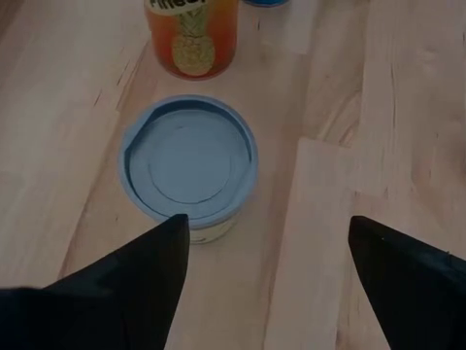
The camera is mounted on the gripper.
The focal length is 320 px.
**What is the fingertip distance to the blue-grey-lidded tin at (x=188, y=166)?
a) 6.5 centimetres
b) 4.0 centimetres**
a)

